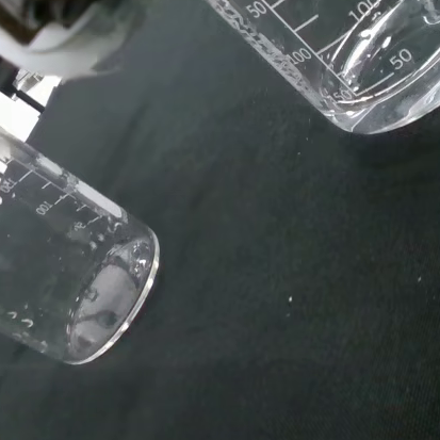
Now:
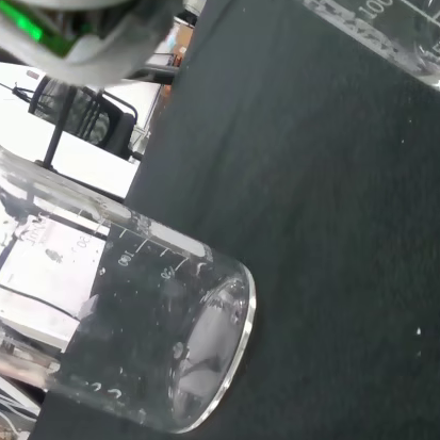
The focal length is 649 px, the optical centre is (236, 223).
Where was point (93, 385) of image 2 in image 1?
[9, 313]
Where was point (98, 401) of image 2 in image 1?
[9, 328]
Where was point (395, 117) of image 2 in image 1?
[295, 132]
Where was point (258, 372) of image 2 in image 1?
[154, 319]
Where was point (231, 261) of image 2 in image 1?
[142, 225]
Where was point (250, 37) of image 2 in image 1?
[173, 21]
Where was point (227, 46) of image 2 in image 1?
[148, 22]
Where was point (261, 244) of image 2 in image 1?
[167, 214]
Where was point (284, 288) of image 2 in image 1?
[186, 254]
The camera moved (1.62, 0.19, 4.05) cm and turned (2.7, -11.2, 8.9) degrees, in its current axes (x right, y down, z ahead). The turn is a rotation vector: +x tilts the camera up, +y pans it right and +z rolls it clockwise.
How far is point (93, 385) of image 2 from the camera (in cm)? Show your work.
In image 1: (9, 313)
Lens distortion: small
Without the rotation = (9, 313) rotated by (-2.7, 11.2, -8.9) degrees = (160, 363)
Shift in x = 160 - 93 = 67 px
Pixels from centre = 160 - 236 = -76 px
Depth = (focal length × move right - pixels from centre × move ahead) / shift = (649 × 1.62 - (-76) × 4.05) / 67 = (1051.38 - (-307.8)) / 67 = 1359.18 / 67 = 20.3 cm
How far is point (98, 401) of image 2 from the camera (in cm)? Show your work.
In image 1: (9, 328)
Lens distortion: small
Without the rotation = (9, 328) rotated by (-2.7, 11.2, -8.9) degrees = (162, 377)
Shift in x = 162 - 98 = 64 px
Pixels from centre = 162 - 236 = -74 px
Depth = (focal length × move right - pixels from centre × move ahead) / shift = (649 × 1.62 - (-74) × 4.05) / 64 = (1051.38 - (-299.7)) / 64 = 1351.08 / 64 = 21.1 cm
